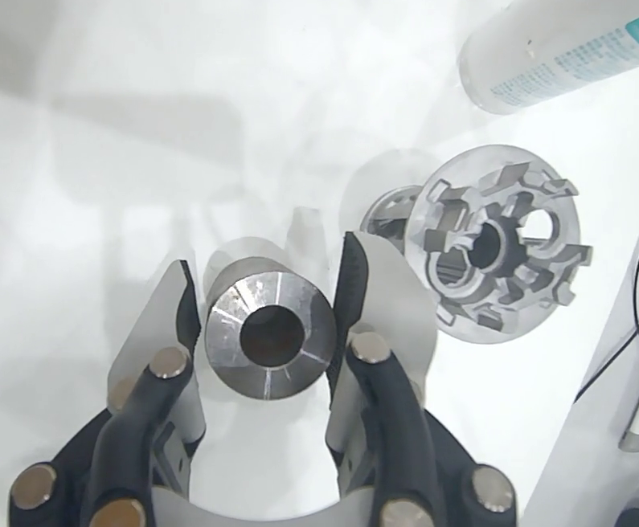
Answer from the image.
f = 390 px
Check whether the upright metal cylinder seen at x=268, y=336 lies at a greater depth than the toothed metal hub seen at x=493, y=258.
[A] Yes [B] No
B
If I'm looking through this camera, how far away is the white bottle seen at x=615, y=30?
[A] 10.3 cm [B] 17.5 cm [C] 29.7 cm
A
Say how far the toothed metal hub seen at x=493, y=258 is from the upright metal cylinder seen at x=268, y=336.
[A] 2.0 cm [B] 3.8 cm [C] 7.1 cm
C
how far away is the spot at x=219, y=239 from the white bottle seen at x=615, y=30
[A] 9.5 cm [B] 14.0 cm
B
